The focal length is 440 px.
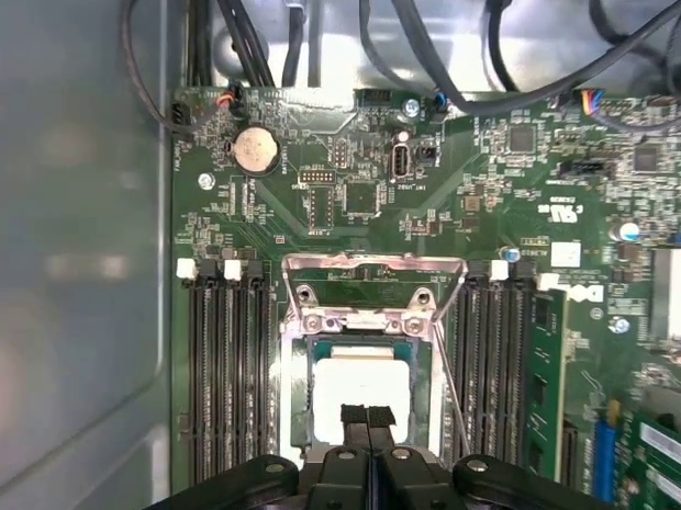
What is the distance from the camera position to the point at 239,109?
0.195 m

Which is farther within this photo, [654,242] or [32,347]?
[654,242]

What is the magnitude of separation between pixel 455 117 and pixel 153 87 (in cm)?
13.7

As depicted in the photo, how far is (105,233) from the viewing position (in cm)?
15.5

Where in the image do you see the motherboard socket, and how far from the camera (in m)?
(370,319), 0.201 m

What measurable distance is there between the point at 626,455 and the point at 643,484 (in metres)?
0.012

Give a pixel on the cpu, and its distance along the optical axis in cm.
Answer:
(359, 382), 19.9 cm

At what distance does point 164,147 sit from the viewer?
0.657 ft

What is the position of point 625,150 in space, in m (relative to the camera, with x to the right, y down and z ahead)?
(0.134, -0.049, 0.202)

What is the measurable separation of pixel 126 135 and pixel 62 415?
0.102m

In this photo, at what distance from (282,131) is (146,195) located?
0.068 meters

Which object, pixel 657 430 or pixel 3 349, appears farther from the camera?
pixel 657 430

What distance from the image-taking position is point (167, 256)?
204mm

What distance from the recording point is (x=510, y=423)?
20.5cm

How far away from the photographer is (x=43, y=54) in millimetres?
119

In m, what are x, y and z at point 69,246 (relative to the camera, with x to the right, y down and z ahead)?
(-0.084, -0.003, 0.134)

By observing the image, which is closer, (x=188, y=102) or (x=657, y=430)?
(x=657, y=430)

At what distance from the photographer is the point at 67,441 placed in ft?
0.444

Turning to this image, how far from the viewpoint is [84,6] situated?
0.137 meters
